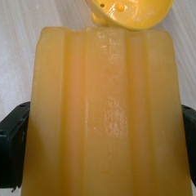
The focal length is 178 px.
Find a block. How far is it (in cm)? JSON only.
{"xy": [107, 118], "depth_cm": 7.6}
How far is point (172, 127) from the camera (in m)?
0.076
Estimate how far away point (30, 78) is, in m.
0.181
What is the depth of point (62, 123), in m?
0.077
